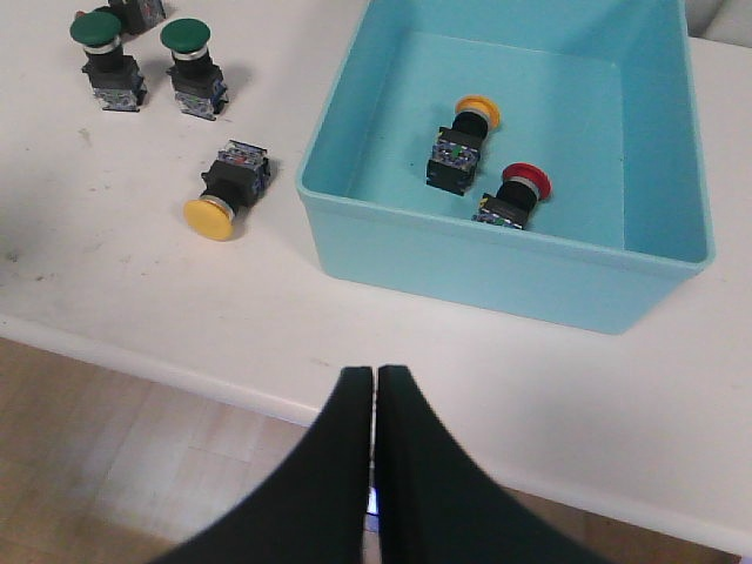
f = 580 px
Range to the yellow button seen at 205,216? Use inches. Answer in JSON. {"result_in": 16.5}
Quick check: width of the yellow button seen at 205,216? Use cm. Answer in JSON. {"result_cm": 3.8}
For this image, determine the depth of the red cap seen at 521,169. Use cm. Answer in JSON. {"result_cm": 43.9}
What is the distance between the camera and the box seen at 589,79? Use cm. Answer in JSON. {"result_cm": 54.6}
